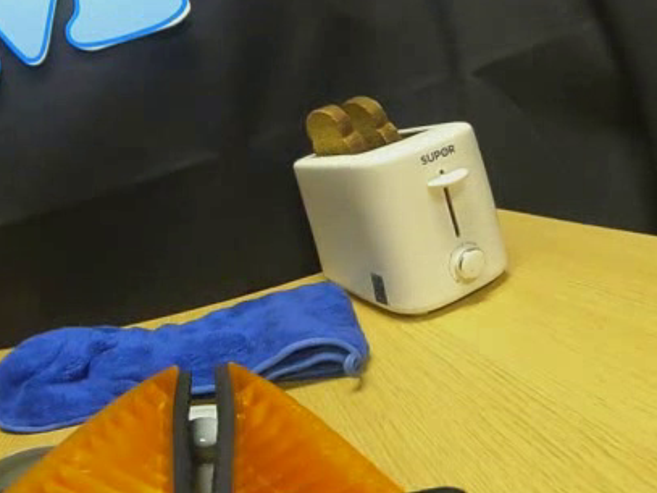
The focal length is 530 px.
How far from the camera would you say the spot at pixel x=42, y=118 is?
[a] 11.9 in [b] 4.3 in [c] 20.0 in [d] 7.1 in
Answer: c
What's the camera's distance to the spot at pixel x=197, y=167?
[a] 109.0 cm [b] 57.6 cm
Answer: b
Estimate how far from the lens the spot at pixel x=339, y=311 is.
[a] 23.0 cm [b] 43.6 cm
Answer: b
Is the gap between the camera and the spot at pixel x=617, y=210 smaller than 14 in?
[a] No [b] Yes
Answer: a
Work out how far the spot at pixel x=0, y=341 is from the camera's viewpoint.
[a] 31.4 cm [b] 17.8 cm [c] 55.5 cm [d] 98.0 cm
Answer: c
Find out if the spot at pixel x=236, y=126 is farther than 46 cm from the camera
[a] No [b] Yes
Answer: b
